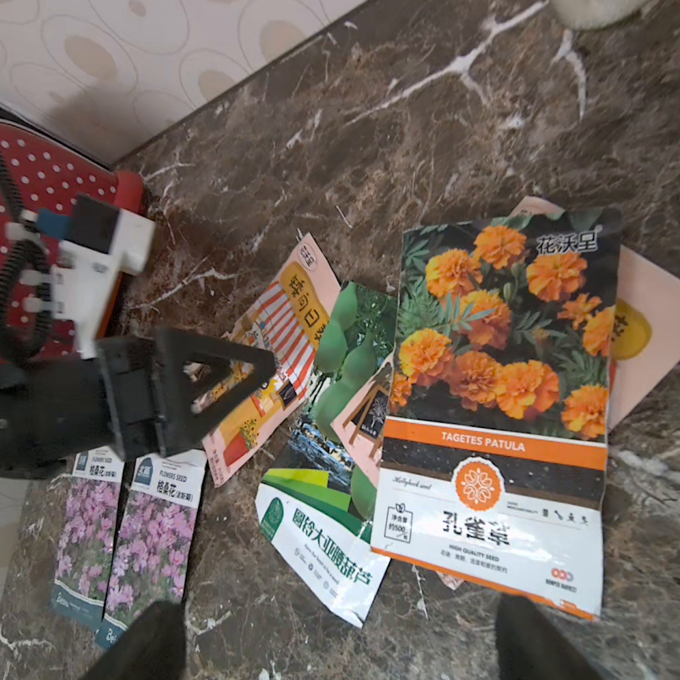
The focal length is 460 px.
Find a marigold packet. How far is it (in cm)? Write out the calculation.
Location: (497, 450)
Opposite edges: (391, 403), (605, 414)
Apparent span = √((605 − 391)² + (414 − 403)²) = 214 px
Actual span ≈ 10.5 cm
Depth = focal length × actual span / apparent span = 460 × 10.5 / 214 = 22.6 cm
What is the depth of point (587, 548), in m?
0.201
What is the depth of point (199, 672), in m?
0.337
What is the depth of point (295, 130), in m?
0.413
